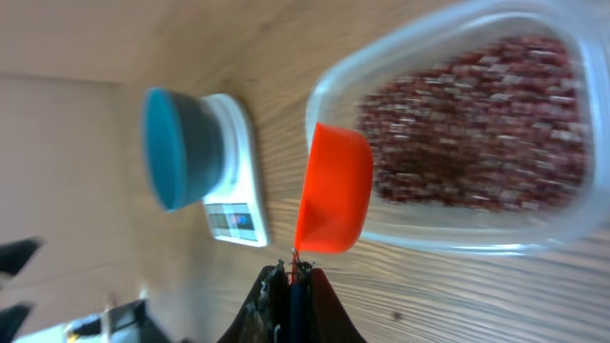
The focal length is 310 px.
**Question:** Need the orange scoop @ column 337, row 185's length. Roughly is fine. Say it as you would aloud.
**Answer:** five centimetres

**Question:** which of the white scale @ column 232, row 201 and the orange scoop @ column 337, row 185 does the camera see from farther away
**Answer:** the white scale

